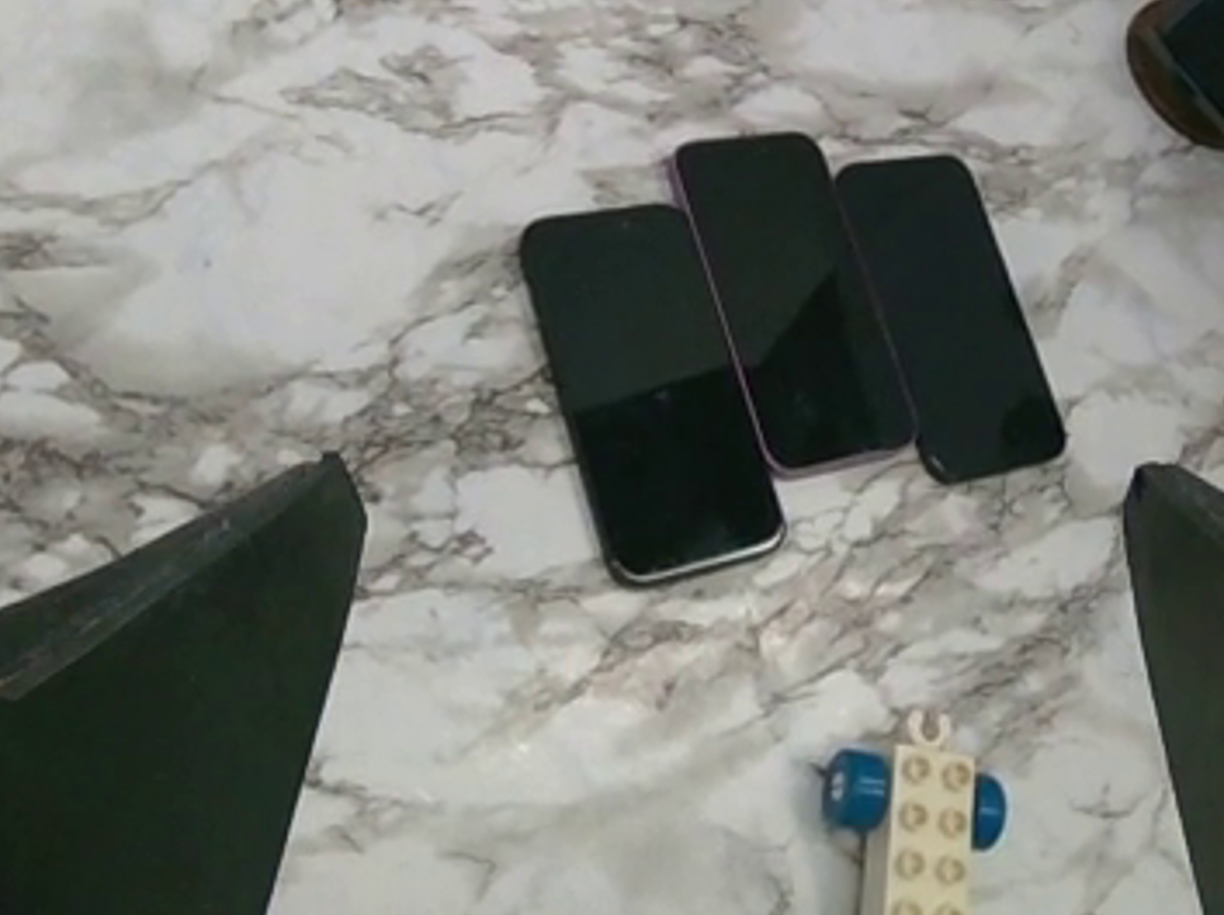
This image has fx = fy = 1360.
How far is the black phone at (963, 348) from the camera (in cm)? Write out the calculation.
True size ≈ 14.3 cm
Edge pixels: (905, 160), (1001, 468)
Apparent size = √((1001 - 905)² + (468 - 160)²) = 323 px
Depth = focal length × true size / apparent size = 1360 × 14.3 / 323 = 60.2 cm
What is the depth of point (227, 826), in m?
0.115
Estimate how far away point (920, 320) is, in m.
0.576
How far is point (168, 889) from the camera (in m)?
0.105
